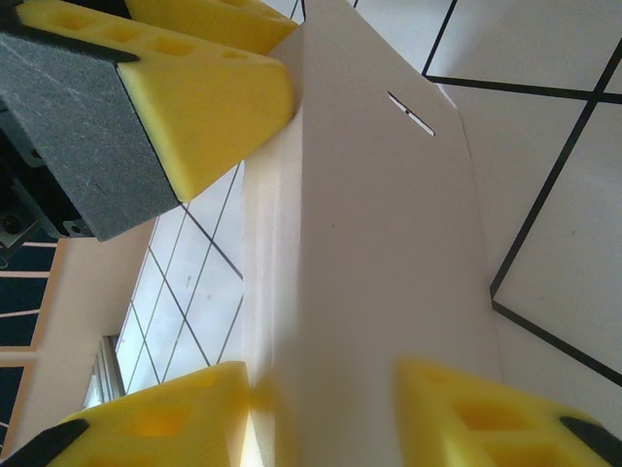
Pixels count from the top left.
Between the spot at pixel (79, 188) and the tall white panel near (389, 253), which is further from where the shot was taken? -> the tall white panel near (389, 253)
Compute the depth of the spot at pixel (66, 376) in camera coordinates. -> around 73 centimeters
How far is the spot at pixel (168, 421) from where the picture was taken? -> around 7 centimeters
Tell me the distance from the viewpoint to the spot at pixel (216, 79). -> around 9 centimeters
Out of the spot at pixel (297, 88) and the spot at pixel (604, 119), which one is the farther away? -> the spot at pixel (604, 119)
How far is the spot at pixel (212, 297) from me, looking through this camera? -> around 41 centimeters
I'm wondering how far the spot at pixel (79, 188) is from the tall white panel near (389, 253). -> around 9 centimeters
